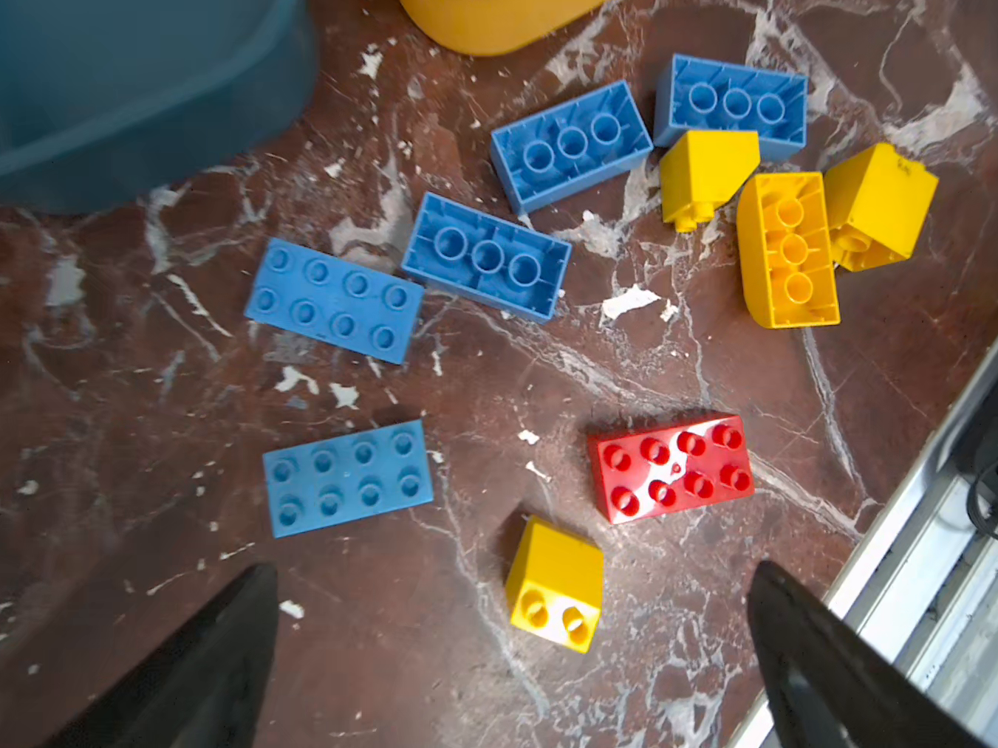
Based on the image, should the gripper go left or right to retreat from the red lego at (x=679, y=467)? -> Left
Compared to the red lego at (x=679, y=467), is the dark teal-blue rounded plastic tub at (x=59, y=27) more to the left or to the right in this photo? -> Left
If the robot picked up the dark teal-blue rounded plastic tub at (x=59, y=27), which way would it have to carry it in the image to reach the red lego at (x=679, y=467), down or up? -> Down
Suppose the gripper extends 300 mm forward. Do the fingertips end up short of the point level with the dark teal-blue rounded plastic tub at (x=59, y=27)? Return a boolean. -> False
